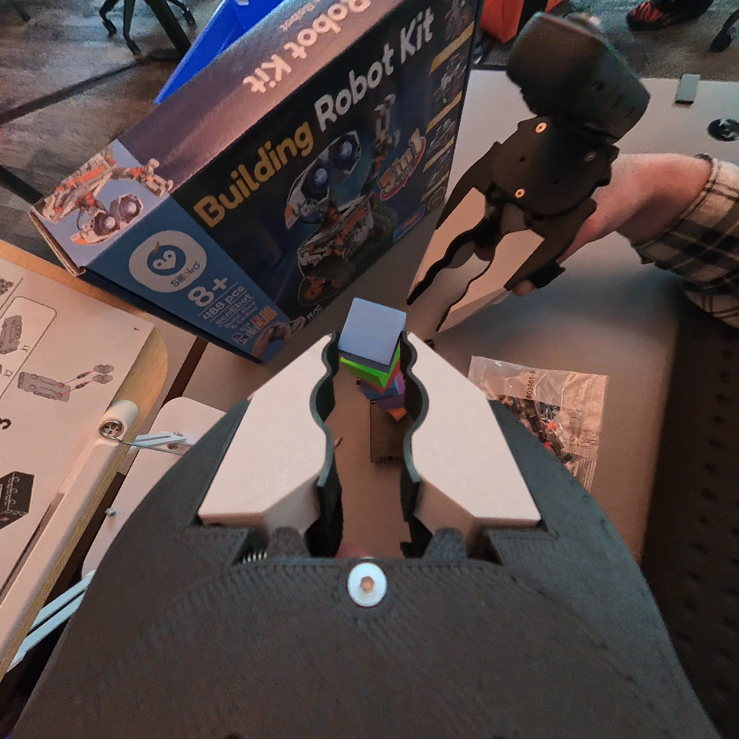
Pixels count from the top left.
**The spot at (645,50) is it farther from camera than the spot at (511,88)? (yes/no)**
Yes.

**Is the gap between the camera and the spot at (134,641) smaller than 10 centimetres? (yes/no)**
Yes.

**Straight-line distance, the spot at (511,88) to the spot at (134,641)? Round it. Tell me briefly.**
~63 centimetres

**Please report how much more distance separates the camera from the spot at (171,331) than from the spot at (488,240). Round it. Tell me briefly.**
I'd say 14 centimetres.

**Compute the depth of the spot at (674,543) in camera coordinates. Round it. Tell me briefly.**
Roughly 25 centimetres from the viewpoint.

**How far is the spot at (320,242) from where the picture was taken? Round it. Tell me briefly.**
Roughly 28 centimetres.

